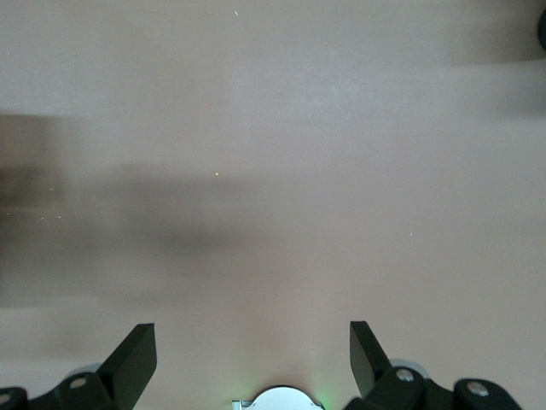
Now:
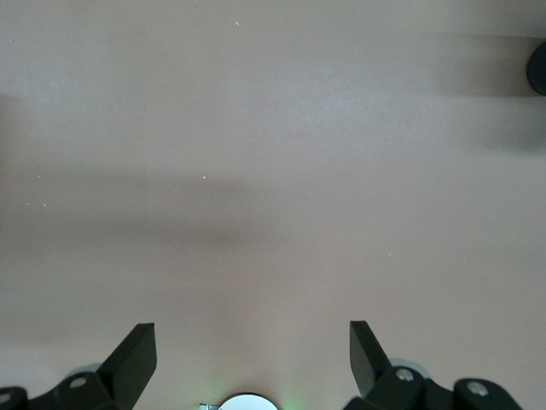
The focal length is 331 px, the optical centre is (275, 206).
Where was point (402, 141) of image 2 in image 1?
[414, 118]
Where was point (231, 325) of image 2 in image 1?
[257, 320]
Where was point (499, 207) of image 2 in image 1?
[519, 176]
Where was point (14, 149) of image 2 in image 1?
[23, 164]
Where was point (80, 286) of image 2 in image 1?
[103, 295]
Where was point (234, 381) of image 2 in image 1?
[264, 375]
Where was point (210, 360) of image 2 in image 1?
[239, 356]
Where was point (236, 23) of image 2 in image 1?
[235, 13]
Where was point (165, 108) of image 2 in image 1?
[171, 107]
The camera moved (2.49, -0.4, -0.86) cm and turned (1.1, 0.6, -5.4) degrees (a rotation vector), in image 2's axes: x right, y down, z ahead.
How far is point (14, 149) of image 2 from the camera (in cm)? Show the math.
In image 1: (23, 164)
Lens distortion: small
With the camera's turn undone = (23, 164) rotated by (-1.1, -0.6, 5.4) degrees = (23, 146)
Shift in x = 23 - 14 = 9 px, too small to triangulate
Depth by eye: about 61.0 cm
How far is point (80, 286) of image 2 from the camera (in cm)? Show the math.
In image 1: (103, 295)
Lens distortion: small
With the camera's turn undone = (103, 295) rotated by (-1.1, -0.6, 5.4) degrees = (90, 285)
Shift in x = 90 - 80 = 10 px
Pixels from centre = 90 - 275 = -185 px
Depth = (focal length * move right - pixels from centre * move ahead) / shift = (331 * 2.49 - (-185) * (-0.86)) / 10 = (824.19 - 159.1) / 10 = 665.09 / 10 = 66.5 cm
